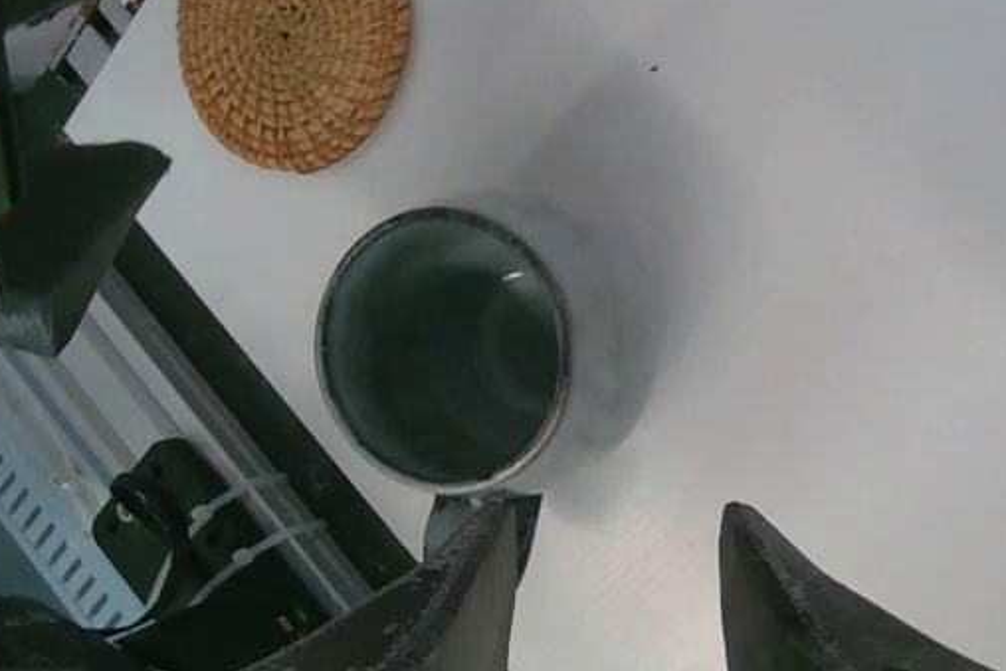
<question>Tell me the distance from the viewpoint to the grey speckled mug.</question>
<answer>Depth: 31.7cm.</answer>
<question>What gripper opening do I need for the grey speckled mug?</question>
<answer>It's about 9.0cm across.</answer>
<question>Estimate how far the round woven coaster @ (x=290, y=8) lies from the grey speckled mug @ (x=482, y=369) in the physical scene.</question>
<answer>Around 15.9cm, point to point.</answer>
